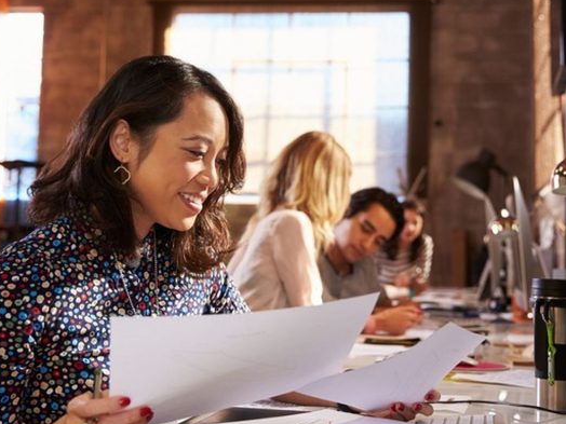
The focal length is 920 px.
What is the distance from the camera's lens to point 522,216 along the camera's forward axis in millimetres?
2924

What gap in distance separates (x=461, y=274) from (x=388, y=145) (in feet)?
4.04

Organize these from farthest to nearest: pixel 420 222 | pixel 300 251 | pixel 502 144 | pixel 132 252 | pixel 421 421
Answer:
1. pixel 502 144
2. pixel 420 222
3. pixel 300 251
4. pixel 132 252
5. pixel 421 421

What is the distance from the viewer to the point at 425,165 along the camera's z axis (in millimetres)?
7463

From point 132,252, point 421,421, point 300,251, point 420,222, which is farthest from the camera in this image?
point 420,222

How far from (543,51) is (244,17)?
288 cm

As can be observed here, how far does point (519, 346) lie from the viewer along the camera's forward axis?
2293 mm

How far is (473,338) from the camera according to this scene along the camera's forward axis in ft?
3.92

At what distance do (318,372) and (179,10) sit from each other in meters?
7.28

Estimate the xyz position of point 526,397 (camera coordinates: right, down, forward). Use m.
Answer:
(0.38, 0.29, 1.40)

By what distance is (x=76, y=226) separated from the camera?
4.46 ft

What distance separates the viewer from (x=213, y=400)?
0.99 m

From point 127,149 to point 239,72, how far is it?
6.41 meters

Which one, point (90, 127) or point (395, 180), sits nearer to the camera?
point (90, 127)

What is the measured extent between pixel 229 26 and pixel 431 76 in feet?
5.85

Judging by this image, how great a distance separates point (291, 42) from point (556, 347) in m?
6.75

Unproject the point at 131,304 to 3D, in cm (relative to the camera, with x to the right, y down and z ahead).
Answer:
(-23, 14, 140)

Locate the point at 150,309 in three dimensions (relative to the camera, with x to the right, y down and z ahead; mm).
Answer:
(-207, 152, 1441)

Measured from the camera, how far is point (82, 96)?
26.6 ft

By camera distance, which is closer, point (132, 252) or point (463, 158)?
point (132, 252)

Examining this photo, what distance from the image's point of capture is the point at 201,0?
7953mm

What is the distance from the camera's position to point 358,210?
3608 millimetres

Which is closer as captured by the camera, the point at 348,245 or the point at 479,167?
the point at 348,245
